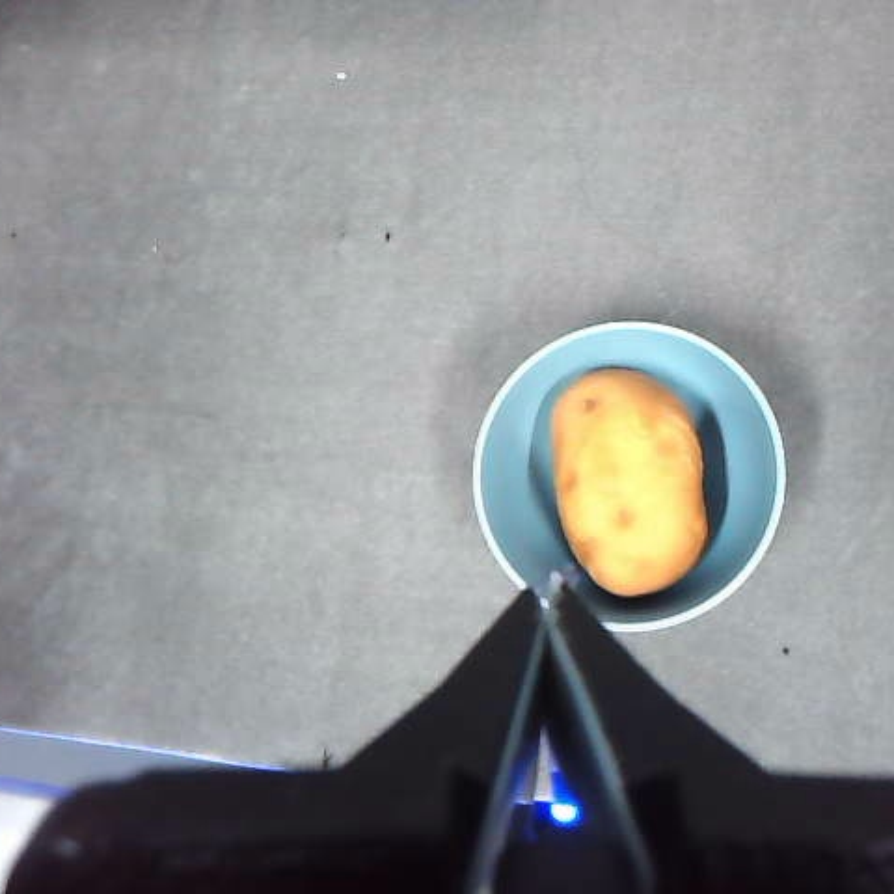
How wide does the hand have to open to take the potato at (x=623, y=433)?
5.8 centimetres
Estimate the actual length of the potato at (x=623, y=433).
9.0 centimetres
i need the depth for the blue bowl at (x=731, y=410)
34.4 centimetres
Any idea how far the potato at (x=623, y=433) is from the blue bowl at (x=731, y=410)?
5.1 centimetres
